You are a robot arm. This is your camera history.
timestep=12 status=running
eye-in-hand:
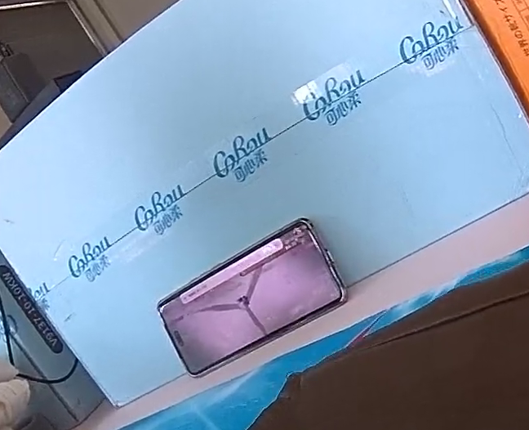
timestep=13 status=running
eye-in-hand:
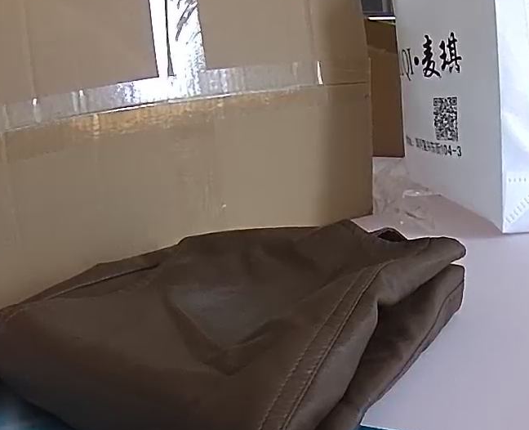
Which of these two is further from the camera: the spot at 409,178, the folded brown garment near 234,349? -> The spot at 409,178
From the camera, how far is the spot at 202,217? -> 55.2 centimeters
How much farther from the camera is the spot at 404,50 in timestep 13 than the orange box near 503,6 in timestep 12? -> 20.7 centimeters
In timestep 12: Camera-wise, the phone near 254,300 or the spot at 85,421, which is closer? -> The phone near 254,300
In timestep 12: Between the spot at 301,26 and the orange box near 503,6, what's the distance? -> 15.9 centimeters
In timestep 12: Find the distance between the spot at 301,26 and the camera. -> 47.2 centimeters
